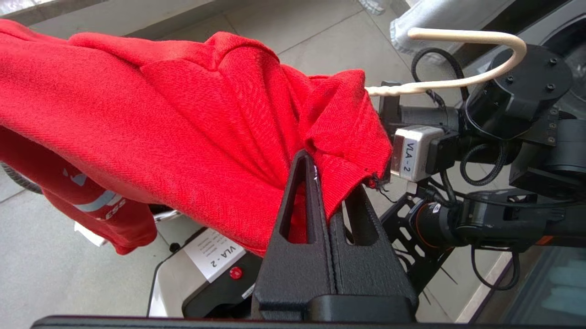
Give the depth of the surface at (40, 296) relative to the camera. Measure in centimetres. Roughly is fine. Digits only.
73
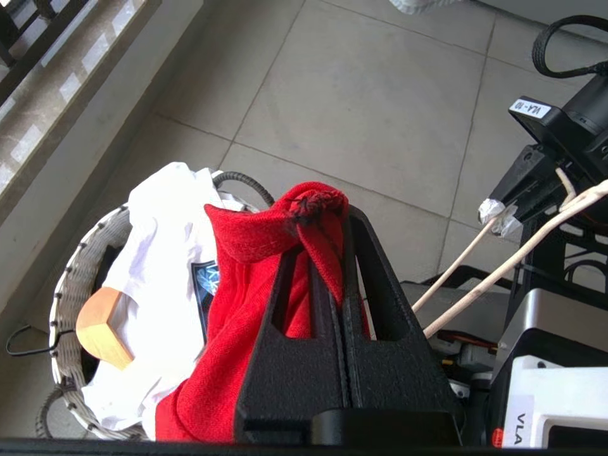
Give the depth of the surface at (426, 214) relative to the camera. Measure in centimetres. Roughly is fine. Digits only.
107
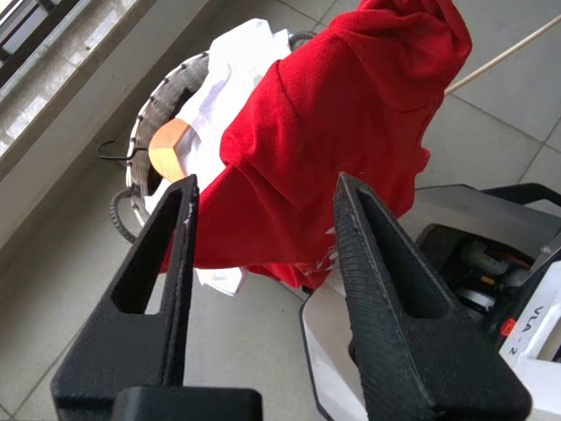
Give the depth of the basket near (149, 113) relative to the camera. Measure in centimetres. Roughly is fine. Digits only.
72
